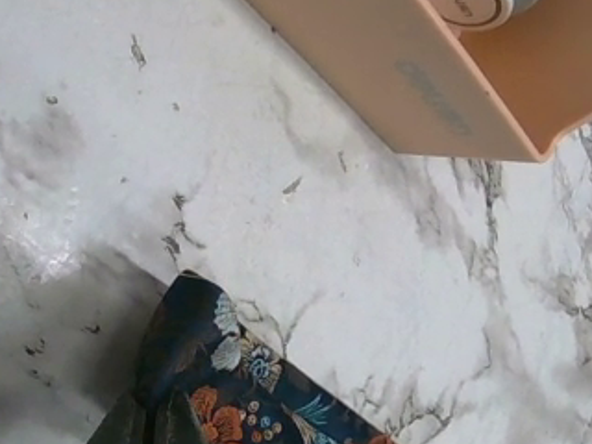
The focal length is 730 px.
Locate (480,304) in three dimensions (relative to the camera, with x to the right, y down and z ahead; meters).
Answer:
(0.064, 0.029, 0.264)

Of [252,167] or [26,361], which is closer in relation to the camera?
[26,361]

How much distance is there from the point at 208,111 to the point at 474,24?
0.272 feet

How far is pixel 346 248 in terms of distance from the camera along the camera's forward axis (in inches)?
8.19

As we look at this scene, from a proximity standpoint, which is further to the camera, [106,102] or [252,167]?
[252,167]

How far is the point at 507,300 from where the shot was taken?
278 millimetres

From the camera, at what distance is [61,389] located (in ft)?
0.48

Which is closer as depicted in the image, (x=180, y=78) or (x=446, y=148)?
(x=180, y=78)

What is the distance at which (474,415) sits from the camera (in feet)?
0.90

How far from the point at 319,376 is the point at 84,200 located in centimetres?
9.2

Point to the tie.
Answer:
(230,370)

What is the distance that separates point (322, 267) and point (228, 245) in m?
0.04

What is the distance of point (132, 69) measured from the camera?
0.15 m

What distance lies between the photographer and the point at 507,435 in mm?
295

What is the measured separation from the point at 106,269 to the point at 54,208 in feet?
0.06

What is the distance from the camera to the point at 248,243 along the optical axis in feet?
0.59

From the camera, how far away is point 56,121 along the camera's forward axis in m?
0.14

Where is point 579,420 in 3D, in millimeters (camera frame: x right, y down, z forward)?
(129, 91, 343)
